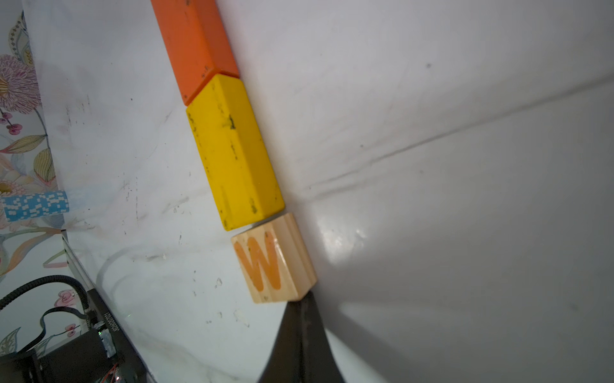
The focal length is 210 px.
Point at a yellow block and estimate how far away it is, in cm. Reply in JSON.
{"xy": [244, 185], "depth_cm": 8.3}
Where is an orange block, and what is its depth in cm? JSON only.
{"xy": [192, 31], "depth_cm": 8.5}
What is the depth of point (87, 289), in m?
0.399
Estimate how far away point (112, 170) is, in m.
0.216
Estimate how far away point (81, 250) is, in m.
0.378
